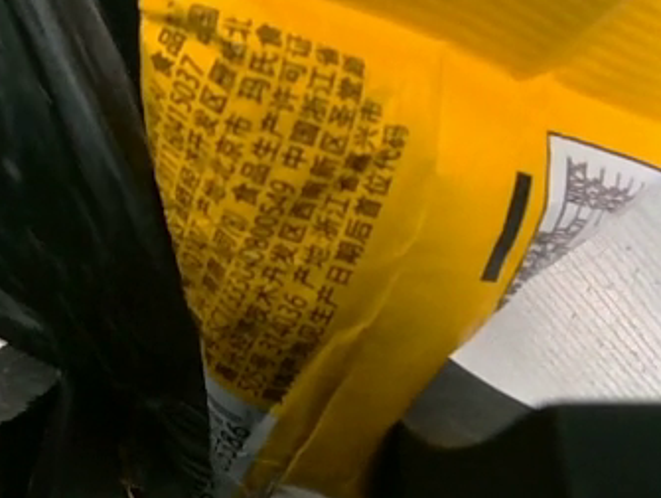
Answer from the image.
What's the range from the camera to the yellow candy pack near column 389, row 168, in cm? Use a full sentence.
The yellow candy pack near column 389, row 168 has a depth from the camera of 6.7 centimetres.
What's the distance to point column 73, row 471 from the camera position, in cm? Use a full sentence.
Along the camera's viewing axis, point column 73, row 471 is 7.6 centimetres out.
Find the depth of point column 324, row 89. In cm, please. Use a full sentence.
Point column 324, row 89 is at a depth of 6.4 centimetres.
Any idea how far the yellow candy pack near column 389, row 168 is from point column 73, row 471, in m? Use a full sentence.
From the yellow candy pack near column 389, row 168 to point column 73, row 471 it is 0.043 metres.
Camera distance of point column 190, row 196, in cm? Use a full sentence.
Relative to the camera, point column 190, row 196 sits at a depth of 7.1 centimetres.
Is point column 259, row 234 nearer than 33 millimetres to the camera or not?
nope
